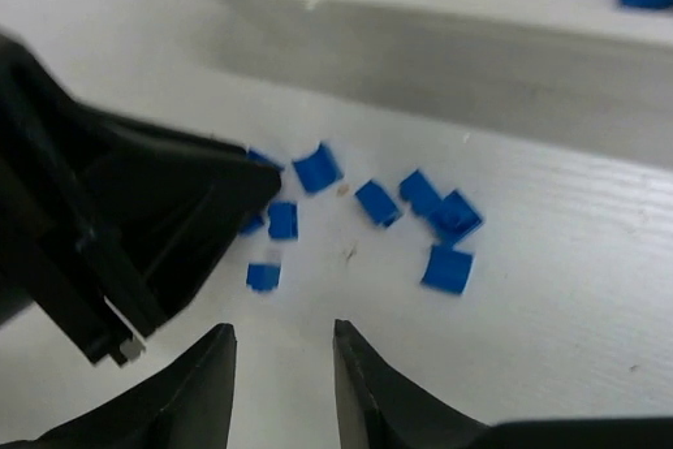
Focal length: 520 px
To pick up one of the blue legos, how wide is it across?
1.6 centimeters

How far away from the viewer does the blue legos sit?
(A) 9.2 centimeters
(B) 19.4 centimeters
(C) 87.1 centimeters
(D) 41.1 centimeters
B

